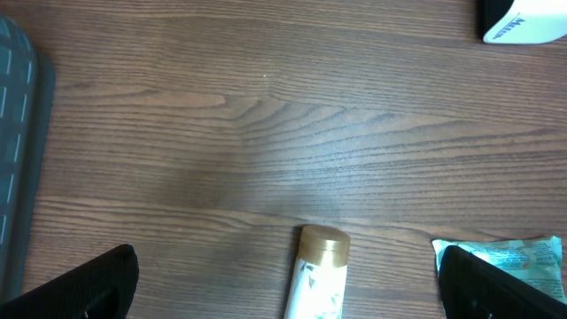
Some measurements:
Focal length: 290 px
[request] Which would a vertical shutter slit moving right-to-left across the frame expose last, the gold cap located at x=323, y=242 or the white packet located at x=528, y=258?
[reply] the gold cap
[request] After rotating the photo 90 degrees counterclockwise, is the white packet located at x=528, y=258 higher or lower than the gold cap located at x=323, y=242?
[reply] higher
